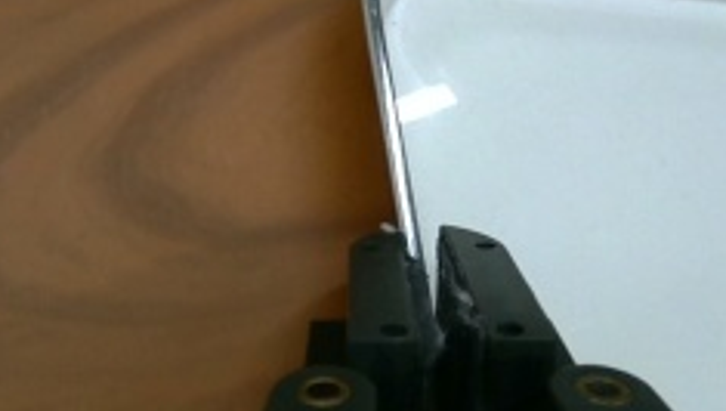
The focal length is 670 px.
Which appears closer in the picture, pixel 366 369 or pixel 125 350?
pixel 366 369

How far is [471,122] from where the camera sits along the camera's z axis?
11.2cm

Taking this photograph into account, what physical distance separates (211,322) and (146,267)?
0.012 metres

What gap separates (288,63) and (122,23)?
0.089 feet

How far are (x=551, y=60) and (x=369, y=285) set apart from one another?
66mm

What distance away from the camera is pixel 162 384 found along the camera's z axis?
0.306 ft

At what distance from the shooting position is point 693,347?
4.49 inches

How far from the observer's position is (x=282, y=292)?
0.104 m

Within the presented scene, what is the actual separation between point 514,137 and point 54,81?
73mm

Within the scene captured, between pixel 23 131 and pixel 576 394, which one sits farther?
pixel 23 131

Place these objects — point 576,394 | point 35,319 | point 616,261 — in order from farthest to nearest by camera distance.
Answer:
1. point 616,261
2. point 35,319
3. point 576,394

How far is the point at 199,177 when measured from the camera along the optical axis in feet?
0.340

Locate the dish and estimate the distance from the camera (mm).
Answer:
[702, 177], 131 mm

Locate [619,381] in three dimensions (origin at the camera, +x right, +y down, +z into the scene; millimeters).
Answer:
(26, 18, 68)

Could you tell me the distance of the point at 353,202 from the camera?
99 mm

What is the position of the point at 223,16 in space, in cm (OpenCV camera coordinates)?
(-2.3, -3.1, 11.4)

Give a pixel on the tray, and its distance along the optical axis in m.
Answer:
(613, 214), 0.117 m

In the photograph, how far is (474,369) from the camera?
0.074 metres

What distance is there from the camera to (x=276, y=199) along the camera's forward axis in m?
0.107
